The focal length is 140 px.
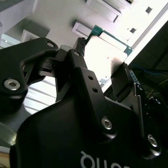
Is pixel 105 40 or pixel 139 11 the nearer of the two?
pixel 105 40

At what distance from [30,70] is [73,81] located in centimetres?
3.1

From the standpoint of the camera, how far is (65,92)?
9.9 centimetres

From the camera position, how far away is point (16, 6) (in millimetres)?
159

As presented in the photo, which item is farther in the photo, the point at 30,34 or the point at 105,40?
the point at 30,34

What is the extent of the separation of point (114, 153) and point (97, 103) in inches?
1.01

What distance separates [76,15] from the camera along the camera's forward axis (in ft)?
0.757

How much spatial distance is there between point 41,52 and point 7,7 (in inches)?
3.42

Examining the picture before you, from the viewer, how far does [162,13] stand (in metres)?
0.228

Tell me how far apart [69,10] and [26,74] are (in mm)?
177

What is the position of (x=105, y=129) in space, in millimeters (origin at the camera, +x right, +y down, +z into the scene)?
(10, 21, 63)

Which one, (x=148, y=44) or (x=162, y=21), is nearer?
(x=162, y=21)

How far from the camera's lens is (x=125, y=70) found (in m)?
0.143

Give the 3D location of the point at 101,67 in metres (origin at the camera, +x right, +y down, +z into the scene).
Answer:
(0.019, -0.018, 0.152)

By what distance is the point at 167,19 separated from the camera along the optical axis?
0.231m

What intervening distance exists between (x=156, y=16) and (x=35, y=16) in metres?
0.207

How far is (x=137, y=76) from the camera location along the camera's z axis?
1302 millimetres

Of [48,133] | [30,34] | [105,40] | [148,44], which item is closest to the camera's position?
[48,133]

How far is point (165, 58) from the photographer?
1154 millimetres

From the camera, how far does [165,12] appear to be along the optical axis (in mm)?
225

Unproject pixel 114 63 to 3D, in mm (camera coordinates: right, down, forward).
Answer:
(33, -22, 149)

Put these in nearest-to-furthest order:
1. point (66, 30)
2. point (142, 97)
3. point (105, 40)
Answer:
point (142, 97) → point (105, 40) → point (66, 30)

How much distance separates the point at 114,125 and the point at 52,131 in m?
0.030
